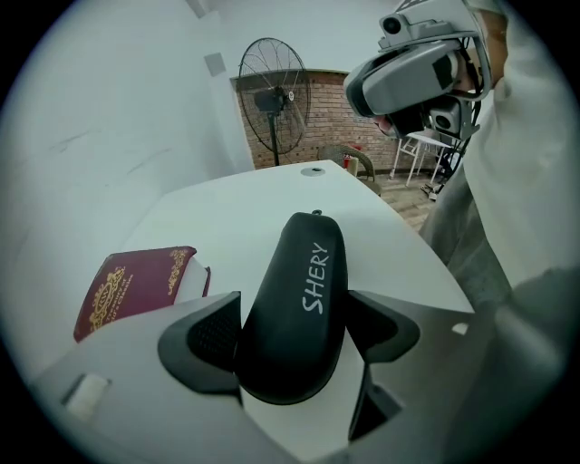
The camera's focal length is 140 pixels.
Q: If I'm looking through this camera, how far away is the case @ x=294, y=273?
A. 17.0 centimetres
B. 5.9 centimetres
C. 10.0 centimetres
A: C. 10.0 centimetres
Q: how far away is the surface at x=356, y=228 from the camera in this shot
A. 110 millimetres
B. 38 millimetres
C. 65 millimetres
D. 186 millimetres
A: D. 186 millimetres
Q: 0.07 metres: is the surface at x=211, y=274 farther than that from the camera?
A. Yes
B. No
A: A. Yes
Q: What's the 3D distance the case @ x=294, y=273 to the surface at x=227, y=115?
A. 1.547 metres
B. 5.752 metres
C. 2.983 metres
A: A. 1.547 metres
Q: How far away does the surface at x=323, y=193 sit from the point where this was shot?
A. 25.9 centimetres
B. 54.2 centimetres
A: A. 25.9 centimetres
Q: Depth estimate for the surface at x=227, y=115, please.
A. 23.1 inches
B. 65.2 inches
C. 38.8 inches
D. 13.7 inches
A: C. 38.8 inches
